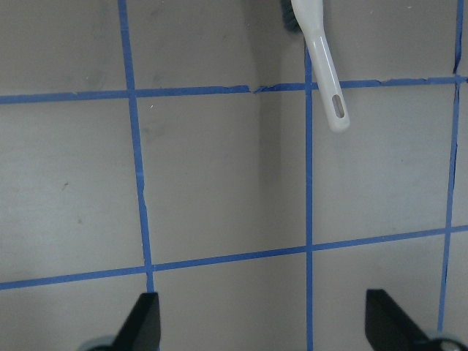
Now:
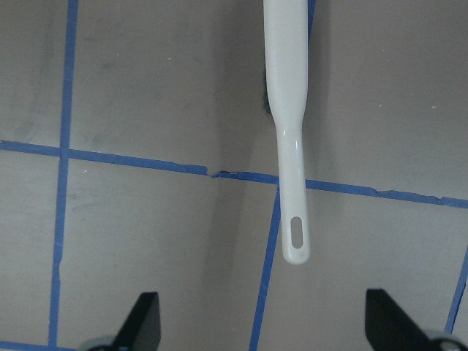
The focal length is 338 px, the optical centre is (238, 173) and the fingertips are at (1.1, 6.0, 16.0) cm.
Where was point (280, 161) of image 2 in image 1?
[312, 56]
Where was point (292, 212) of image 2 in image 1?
[332, 91]
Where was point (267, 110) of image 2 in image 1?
[288, 28]
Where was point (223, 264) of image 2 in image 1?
[274, 164]
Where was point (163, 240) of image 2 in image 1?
[223, 154]
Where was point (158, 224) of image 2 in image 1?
[217, 141]
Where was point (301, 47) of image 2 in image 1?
out of view
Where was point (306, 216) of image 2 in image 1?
[342, 95]
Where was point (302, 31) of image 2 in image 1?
out of view
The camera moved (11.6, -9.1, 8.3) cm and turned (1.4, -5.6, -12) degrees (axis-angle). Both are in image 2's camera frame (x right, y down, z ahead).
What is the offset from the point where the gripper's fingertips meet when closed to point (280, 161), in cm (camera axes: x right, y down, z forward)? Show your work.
Match in image 1: (312, 56)
Lens distortion: small
Without the rotation = (312, 56) rotated by (-1.4, 5.6, 12) degrees = (369, 84)
Shift in x = 369 − 280 = 89 px
Pixels from centre = 369 − 238 = 131 px
Depth = (focal length × move right − pixels from centre × move ahead) ÷ shift = (338 × 11.6 − 131 × 8.3) ÷ 89 = (3920.8 − 1087.3) ÷ 89 = 2833.5 ÷ 89 = 31.8 cm
Right of the camera = (x − centre x) × depth ÷ focal length = (280 − 238) × 31.8 ÷ 338 = 4.0 cm
Down from the camera = (y − centre y) × depth ÷ focal length = (161 − 173) × 31.8 ÷ 338 = -1.1 cm
Offset = (right, down, depth) − fingertips = (4.0, -1.1, 31.8) − (1.1, 6.0, 16.0) = (2.9, -7.1, 15.8) cm
Would the fingertips close on that exact spot? no
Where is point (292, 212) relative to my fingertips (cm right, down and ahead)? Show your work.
Match in image 1: (332, 91)
Lens distortion: small
Without the rotation = (332, 91) rotated by (-1.4, 5.6, 12) degrees = (383, 122)
Shift in x = 383 − 292 = 91 px
Pixels from centre = 383 − 238 = 145 px
Depth = (focal length × move right − pixels from centre × move ahead) ÷ shift = (338 × 11.6 − 145 × 8.3) ÷ 91 = (3920.8 − 1203.5) ÷ 91 = 2717.3 ÷ 91 = 29.9 cm
Right of the camera = (x − centre x) × depth ÷ focal length = (292 − 238) × 29.9 ÷ 338 = 4.8 cm
Down from the camera = (y − centre y) × depth ÷ focal length = (212 − 173) × 29.9 ÷ 338 = 3.4 cm
Offset = (right, down, depth) − fingertips = (4.8, 3.4, 29.9) − (1.1, 6.0, 16.0) = (3.7, -2.6, 13.9) cm
Would the fingertips close on that exact spot? no
